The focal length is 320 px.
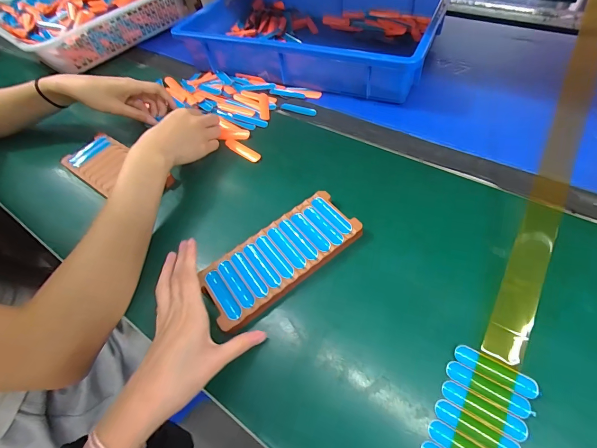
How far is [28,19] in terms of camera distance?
27.47 inches

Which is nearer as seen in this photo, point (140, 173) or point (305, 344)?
point (305, 344)

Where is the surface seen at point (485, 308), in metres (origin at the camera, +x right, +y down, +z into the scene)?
(0.172, 0.077, 0.287)

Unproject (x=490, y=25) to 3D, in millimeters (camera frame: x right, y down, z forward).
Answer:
(347, -358, 540)

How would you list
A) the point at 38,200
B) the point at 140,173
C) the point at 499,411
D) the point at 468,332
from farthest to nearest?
1. the point at 38,200
2. the point at 140,173
3. the point at 468,332
4. the point at 499,411

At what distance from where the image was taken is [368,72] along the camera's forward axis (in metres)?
0.453

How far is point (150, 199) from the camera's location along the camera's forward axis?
1.256ft

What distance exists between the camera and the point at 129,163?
375mm

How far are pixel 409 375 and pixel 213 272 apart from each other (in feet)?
0.700

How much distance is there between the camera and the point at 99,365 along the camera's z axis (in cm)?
50.3

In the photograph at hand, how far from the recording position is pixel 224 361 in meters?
0.281

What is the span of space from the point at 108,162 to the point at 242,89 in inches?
9.37

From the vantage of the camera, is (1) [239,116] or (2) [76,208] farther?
(2) [76,208]

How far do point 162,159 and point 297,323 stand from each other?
0.820 ft

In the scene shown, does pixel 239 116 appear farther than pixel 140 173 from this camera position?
Yes

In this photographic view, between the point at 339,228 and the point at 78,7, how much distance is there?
0.717 metres

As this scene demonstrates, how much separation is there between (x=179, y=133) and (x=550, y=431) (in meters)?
0.476

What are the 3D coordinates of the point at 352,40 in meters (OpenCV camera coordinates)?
(0.108, -0.365, 0.612)

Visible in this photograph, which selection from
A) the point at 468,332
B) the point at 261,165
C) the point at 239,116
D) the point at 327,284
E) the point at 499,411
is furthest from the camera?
the point at 239,116

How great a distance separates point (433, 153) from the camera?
1.341 ft

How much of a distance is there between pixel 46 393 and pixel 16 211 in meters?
0.275

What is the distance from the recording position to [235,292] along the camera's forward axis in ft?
1.083

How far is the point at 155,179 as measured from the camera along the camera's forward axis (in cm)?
38.6
